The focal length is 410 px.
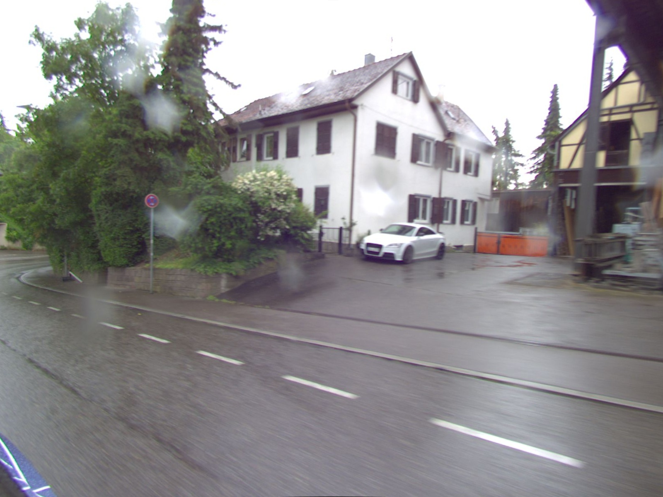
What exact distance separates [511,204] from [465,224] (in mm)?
9975

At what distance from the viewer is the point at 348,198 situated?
15967 mm

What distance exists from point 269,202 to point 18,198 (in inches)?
543

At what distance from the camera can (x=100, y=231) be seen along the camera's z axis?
52.4 feet

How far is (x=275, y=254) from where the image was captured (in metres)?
13.2

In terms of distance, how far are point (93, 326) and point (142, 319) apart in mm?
5031

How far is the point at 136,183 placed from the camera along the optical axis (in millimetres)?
14400

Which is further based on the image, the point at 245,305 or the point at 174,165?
the point at 174,165

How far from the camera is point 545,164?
32.5 m

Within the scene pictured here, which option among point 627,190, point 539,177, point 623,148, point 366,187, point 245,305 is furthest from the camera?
point 539,177

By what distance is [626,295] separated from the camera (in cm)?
836

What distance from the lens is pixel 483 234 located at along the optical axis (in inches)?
901

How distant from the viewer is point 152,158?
14.4 metres

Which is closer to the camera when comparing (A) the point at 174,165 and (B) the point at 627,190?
(A) the point at 174,165

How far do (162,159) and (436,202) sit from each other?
12197 mm

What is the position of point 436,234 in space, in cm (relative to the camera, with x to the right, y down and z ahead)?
(405, -52, 1581)

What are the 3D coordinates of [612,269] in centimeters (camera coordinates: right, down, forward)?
(641, 46, 936)

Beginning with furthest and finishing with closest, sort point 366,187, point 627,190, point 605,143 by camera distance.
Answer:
1. point 627,190
2. point 605,143
3. point 366,187

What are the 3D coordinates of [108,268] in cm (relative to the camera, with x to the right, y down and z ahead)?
(-946, 83, 1765)

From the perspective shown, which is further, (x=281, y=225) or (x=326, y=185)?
(x=326, y=185)

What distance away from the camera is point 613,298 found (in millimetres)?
8034

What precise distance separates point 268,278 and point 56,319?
213 inches

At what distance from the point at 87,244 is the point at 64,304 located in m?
6.61
